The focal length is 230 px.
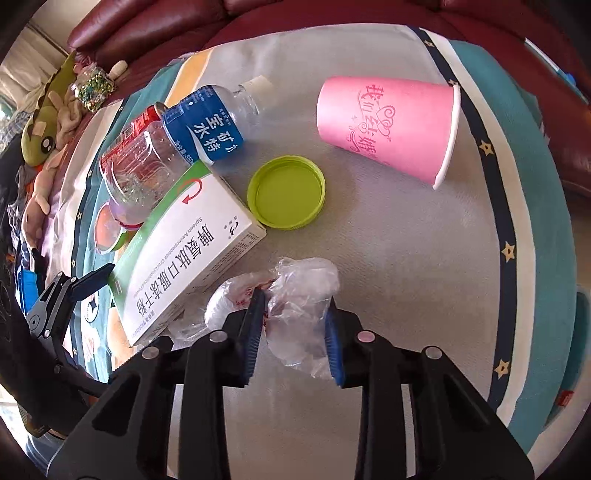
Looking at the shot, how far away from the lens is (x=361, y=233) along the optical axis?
0.146 m

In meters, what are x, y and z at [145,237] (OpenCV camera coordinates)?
(-0.112, 0.000, 0.147)

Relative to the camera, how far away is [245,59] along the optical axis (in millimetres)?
228

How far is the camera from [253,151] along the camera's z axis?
182 millimetres

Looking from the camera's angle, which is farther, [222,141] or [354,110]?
[222,141]

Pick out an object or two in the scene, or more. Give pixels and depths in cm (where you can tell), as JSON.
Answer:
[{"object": "striped cloth", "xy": [369, 258], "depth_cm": 14.1}, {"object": "pink cup", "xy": [391, 129], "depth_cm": 10.5}, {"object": "green lid", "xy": [286, 192], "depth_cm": 16.2}, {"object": "green plush toy", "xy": [44, 122]}, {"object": "crumpled plastic wrapper", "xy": [299, 291], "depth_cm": 11.0}, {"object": "glitter jar", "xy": [92, 86]}]

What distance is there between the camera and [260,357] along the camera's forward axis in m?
0.142

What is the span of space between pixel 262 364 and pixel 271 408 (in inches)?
1.46

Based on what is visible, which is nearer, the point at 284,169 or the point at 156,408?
the point at 156,408

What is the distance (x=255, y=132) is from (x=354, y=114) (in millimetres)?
103

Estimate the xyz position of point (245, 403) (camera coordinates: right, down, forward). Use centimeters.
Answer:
(-3.6, 12.4, 13.5)

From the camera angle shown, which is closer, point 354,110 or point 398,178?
point 354,110

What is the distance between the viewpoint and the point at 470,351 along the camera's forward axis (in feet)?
0.349

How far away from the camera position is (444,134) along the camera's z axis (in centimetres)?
8.6

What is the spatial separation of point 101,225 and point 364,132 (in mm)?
272

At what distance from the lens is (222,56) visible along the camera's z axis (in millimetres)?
244

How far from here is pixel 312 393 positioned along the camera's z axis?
0.127 metres
